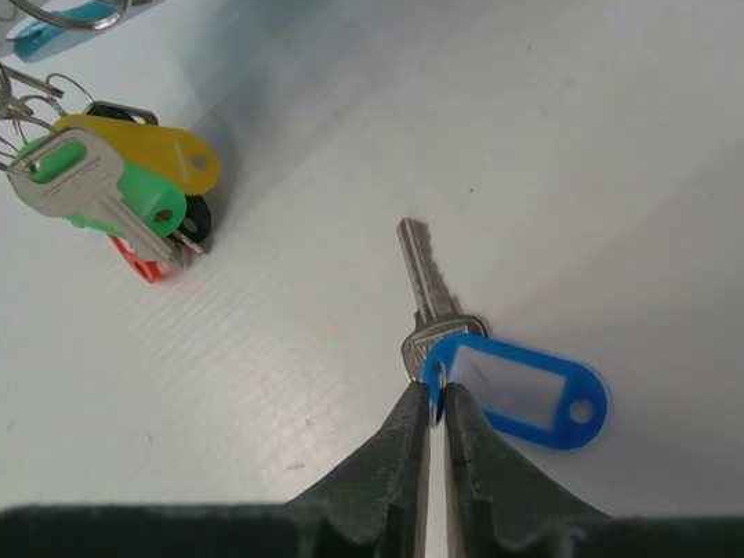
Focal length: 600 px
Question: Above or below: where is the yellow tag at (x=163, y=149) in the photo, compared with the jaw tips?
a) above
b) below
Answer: a

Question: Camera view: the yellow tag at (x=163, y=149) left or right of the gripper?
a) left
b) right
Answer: a

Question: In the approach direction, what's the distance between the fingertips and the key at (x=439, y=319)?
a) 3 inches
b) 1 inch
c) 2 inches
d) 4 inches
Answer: b

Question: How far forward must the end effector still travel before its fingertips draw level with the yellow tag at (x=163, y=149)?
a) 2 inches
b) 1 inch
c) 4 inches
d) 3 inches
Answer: d

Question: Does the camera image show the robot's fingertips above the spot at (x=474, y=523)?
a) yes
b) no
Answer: a

